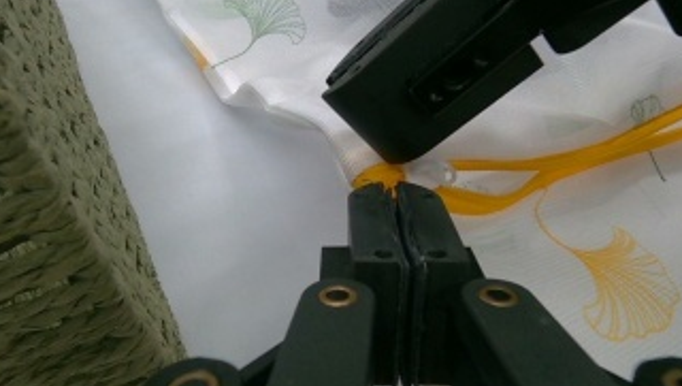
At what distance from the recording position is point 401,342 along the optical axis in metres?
0.08

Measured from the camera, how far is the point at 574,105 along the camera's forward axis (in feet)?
0.70

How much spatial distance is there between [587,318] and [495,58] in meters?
0.11

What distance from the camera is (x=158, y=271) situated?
17.4cm

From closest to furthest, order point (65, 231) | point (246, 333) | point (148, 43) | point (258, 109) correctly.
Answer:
point (65, 231) < point (246, 333) < point (258, 109) < point (148, 43)

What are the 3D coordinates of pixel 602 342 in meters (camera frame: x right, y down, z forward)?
(0.084, 0.048, 0.147)

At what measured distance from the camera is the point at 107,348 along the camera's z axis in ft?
0.29

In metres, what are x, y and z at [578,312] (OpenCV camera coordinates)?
(0.081, 0.041, 0.155)

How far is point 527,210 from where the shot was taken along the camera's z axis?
184mm

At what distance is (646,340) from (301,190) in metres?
0.14

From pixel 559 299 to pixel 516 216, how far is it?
0.04m

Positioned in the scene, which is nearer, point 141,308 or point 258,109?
point 141,308

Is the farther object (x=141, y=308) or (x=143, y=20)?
(x=143, y=20)

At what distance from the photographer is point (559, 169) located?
195mm

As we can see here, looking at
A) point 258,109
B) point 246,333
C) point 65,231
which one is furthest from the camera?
point 258,109

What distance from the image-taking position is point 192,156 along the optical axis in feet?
0.72

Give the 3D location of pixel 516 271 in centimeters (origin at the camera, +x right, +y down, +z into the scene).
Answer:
(6.3, 2.8, 16.5)

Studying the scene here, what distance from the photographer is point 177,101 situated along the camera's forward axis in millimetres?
250

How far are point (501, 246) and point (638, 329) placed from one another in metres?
0.05

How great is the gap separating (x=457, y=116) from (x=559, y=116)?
151mm

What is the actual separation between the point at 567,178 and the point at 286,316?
129mm

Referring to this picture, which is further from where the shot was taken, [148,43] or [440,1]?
[148,43]

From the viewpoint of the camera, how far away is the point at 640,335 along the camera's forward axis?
0.492ft
